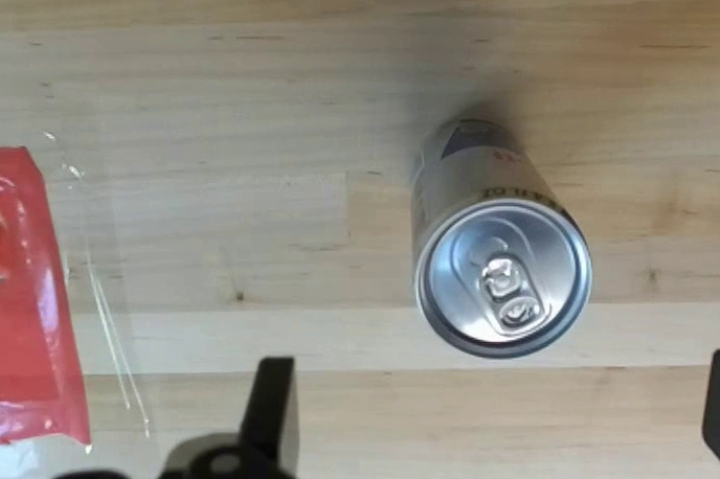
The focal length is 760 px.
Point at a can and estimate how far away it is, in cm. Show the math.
Pixel: (497, 238)
Endpoints: (415, 294), (552, 195)
Size in the image = √((552 - 415)² + (294 - 195)²) = 169 px
Actual size ≈ 4.9 cm
Distance from the camera = focal length × actual size / size in the image = 760 × 4.9 / 169 = 22.0 cm
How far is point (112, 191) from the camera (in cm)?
36.0
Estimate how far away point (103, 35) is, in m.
0.334
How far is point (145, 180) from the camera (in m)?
0.357
